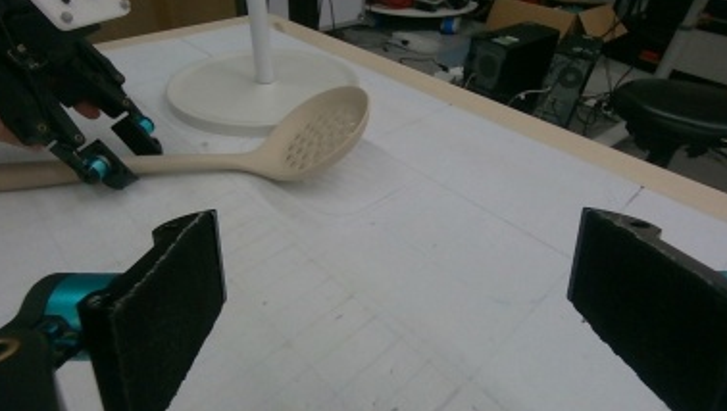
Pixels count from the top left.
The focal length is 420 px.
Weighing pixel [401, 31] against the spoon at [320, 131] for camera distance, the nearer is the spoon at [320, 131].
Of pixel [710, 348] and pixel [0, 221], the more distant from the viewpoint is pixel [0, 221].
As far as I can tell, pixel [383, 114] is 44.1cm from the camera.
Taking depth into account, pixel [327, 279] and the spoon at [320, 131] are 14.4cm apart.
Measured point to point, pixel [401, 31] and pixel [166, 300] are 295.8cm apart.
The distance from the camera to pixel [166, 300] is 7.2cm.
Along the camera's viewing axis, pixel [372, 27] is 282.7cm out.
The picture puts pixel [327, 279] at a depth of 25.9cm.
